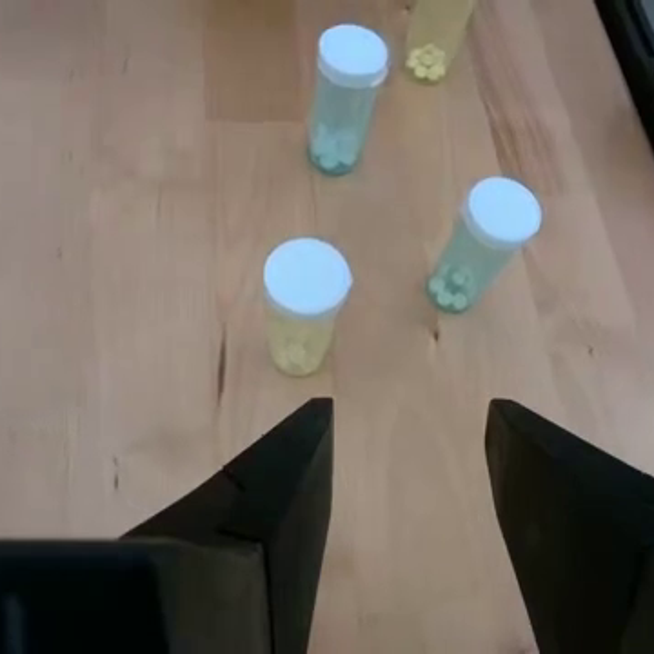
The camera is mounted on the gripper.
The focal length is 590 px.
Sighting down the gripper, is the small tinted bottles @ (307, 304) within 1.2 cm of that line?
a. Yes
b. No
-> b. No
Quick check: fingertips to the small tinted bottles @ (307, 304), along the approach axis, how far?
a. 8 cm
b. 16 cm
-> a. 8 cm
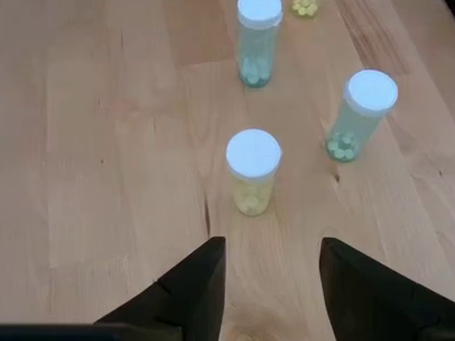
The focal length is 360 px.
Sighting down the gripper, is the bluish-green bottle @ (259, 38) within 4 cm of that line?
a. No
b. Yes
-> a. No
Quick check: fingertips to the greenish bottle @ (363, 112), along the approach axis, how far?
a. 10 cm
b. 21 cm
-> a. 10 cm
